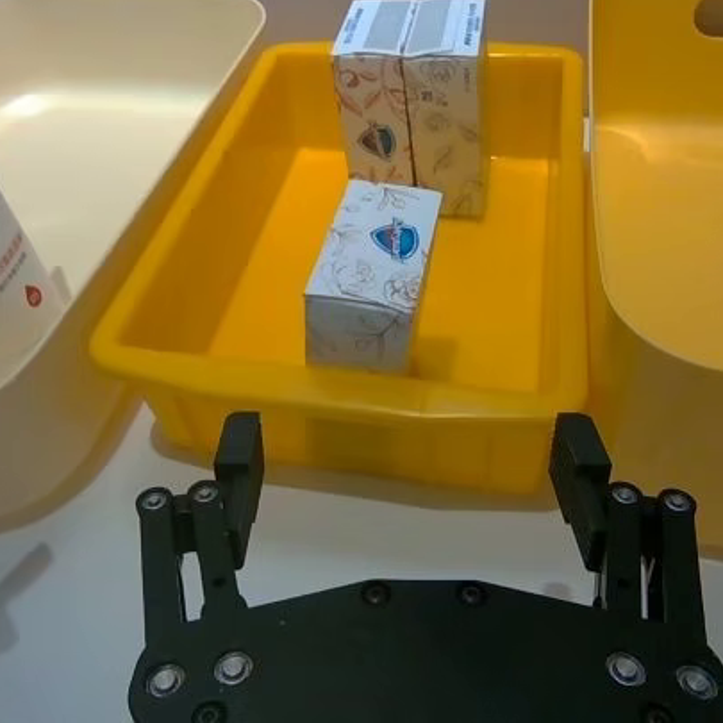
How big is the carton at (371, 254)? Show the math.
True size ≈ 6.7 cm
Edge pixels: (350, 367), (385, 184)
Size in the image = √((385 − 350)² + (367 − 184)²) = 186 px
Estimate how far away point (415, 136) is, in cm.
35.4
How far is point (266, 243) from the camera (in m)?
0.394
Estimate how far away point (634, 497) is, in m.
0.146
